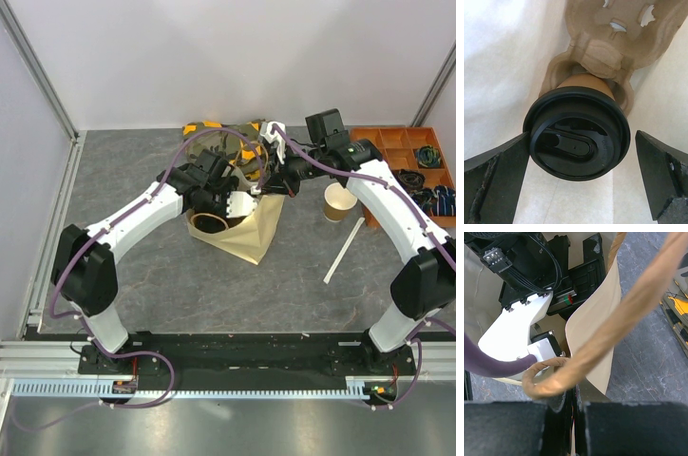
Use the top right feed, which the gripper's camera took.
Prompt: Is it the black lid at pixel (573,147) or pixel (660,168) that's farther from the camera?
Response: Farther: the black lid at pixel (573,147)

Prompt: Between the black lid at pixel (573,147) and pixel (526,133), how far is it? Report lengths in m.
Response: ~0.036 m

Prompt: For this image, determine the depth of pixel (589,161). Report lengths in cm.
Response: Estimated at 14.1 cm.

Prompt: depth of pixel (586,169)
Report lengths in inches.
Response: I'd say 5.7 in.

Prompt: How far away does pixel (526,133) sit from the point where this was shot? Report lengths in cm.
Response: It's 13.9 cm away.

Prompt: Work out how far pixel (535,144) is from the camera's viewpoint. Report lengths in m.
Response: Maybe 0.136 m.

